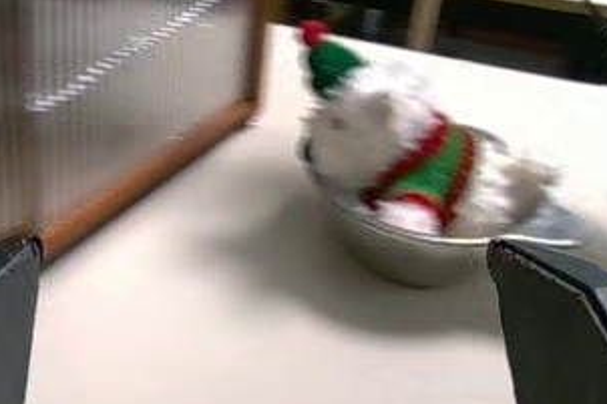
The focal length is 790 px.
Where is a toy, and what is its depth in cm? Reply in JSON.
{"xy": [419, 169], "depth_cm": 38.9}
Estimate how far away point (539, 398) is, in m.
0.10
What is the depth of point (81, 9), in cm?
35.8
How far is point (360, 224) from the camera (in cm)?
37.0
